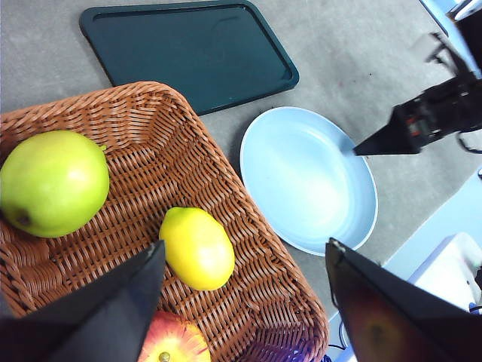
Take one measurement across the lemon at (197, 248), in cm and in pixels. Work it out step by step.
Actual span ≈ 7.8 cm
Opposite edges: (176, 206), (217, 288)
Apparent span = √((217 − 176)² + (288 − 206)²) = 92 px
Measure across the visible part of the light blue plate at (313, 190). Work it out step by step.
Actual span ≈ 20.3 cm
Opposite edges: (264, 112), (355, 248)
Apparent span = √((355 − 264)² + (248 − 112)²) = 164 px
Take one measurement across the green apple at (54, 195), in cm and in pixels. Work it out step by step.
Actual span ≈ 7.9 cm
Opposite edges: (54, 130), (54, 237)
Apparent span = 237 − 130 = 107 px
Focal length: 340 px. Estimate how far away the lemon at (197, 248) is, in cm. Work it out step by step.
Distance = focal length × actual span / apparent span = 340 × 7.8 / 92 = 28.8 cm
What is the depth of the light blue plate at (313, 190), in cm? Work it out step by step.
Distance = focal length × actual span / apparent span = 340 × 20.3 / 164 = 42.1 cm
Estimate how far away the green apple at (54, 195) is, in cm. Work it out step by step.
Distance = focal length × actual span / apparent span = 340 × 7.9 / 107 = 25.1 cm
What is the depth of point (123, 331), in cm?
9.4
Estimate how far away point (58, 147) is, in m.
0.247
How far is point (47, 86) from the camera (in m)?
0.351
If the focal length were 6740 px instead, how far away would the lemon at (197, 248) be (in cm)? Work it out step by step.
Distance = focal length × actual span / apparent span = 6740 × 7.8 / 92 = 571.4 cm
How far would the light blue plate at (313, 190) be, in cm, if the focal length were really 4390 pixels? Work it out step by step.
Distance = focal length × actual span / apparent span = 4390 × 20.3 / 164 = 543.4 cm
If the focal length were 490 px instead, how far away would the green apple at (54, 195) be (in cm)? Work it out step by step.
Distance = focal length × actual span / apparent span = 490 × 7.9 / 107 = 36.2 cm
